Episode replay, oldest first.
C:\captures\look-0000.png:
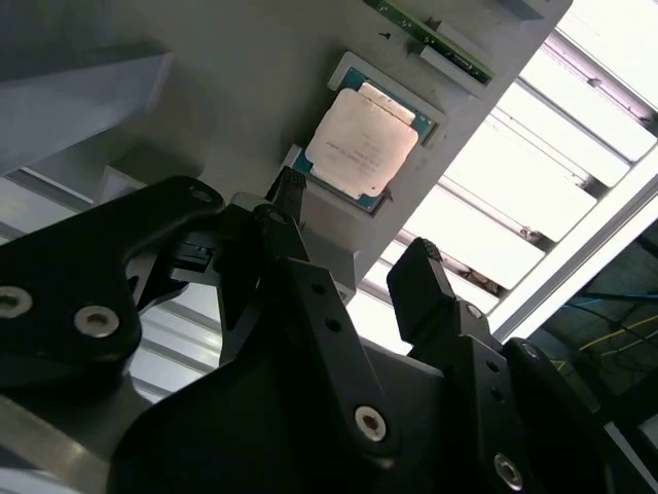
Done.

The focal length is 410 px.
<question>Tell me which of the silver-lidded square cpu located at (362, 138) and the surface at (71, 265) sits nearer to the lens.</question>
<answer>surface at (71, 265)</answer>
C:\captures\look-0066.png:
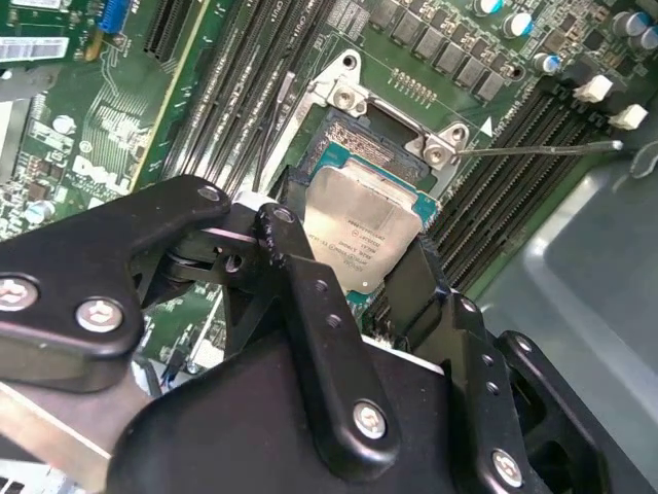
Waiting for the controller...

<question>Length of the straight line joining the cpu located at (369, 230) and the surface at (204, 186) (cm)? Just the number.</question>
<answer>6.3</answer>
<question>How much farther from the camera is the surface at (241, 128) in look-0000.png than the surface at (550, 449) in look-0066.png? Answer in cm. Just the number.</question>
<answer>10.5</answer>
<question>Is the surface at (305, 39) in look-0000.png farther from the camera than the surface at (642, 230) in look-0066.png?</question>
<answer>yes</answer>
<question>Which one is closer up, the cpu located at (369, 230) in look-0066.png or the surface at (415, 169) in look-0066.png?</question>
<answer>cpu located at (369, 230) in look-0066.png</answer>
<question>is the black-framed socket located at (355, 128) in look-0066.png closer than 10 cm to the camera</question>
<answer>no</answer>
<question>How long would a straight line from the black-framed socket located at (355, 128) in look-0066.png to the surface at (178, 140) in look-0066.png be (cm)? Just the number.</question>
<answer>7.7</answer>
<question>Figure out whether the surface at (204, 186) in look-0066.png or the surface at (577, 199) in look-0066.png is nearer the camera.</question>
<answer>surface at (204, 186) in look-0066.png</answer>
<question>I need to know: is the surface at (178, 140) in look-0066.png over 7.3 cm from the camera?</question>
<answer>yes</answer>
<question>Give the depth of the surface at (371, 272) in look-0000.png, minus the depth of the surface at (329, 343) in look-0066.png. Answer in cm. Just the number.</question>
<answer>17.4</answer>
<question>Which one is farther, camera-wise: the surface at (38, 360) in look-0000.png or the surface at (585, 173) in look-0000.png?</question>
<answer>surface at (585, 173) in look-0000.png</answer>
